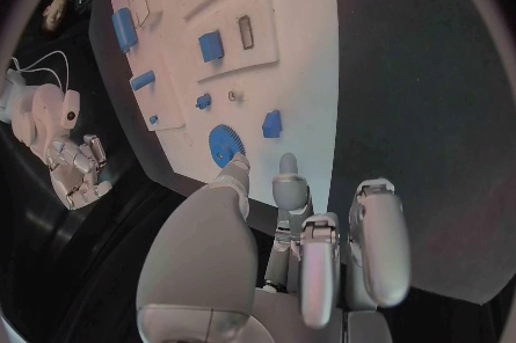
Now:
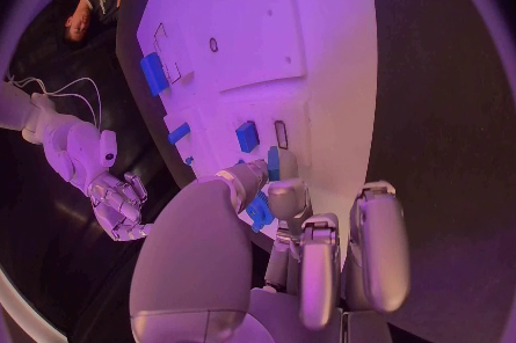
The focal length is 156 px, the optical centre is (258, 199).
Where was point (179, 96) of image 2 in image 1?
[145, 47]
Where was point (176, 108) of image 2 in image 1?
[142, 61]
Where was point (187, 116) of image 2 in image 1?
[152, 63]
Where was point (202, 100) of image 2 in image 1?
[168, 37]
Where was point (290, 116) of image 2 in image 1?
[254, 8]
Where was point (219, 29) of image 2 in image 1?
out of view
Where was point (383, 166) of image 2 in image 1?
[356, 39]
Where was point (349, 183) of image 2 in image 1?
[324, 69]
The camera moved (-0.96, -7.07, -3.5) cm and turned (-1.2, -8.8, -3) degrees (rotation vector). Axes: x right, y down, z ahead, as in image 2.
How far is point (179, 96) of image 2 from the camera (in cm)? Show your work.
In image 1: (145, 47)
Lens distortion: too large to triangulate
Depth by eye ≈ 22.0 cm
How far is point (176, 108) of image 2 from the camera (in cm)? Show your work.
In image 1: (142, 61)
Lens distortion: too large to triangulate
Depth by eye ≈ 24.3 cm
